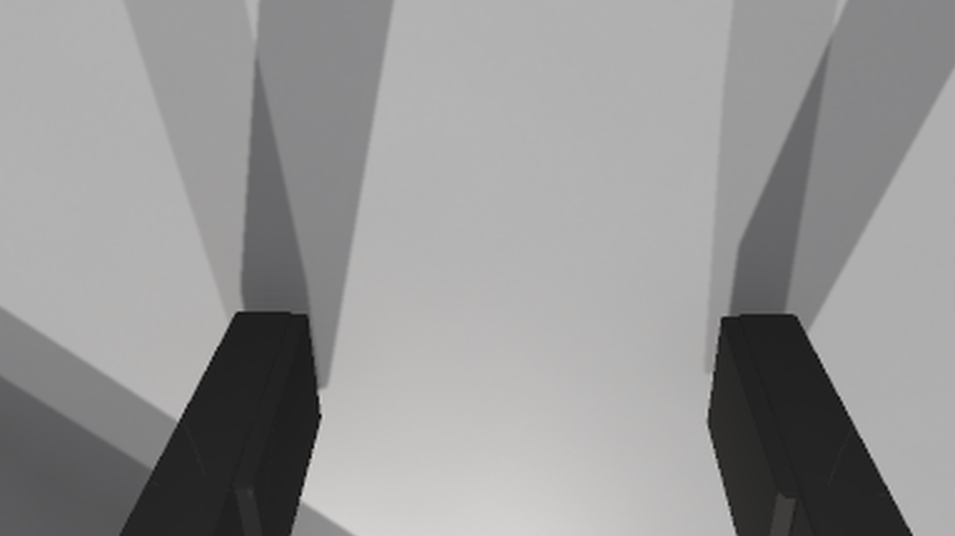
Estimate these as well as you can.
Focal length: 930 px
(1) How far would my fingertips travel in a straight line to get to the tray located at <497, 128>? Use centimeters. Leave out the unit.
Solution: 3.4
